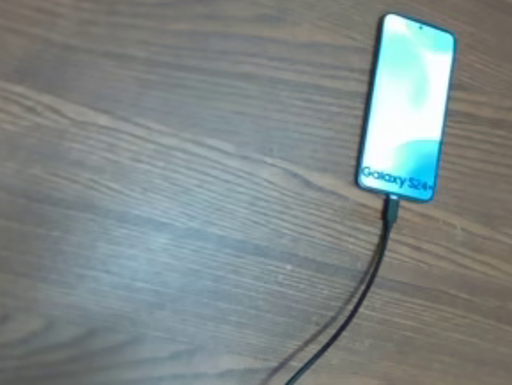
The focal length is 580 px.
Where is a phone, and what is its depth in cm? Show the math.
Pixel: (399, 158)
Opposite edges: (394, 194), (420, 22)
Size in pixels = sqrt((420 - 394)^2 + (194 - 22)^2) = 174 px
True size ≈ 15.4 cm
Distance = focal length * true size / size in pixels = 580 * 15.4 / 174 = 51.3 cm
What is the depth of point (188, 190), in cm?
45.1
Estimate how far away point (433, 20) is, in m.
0.520
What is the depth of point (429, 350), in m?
0.519
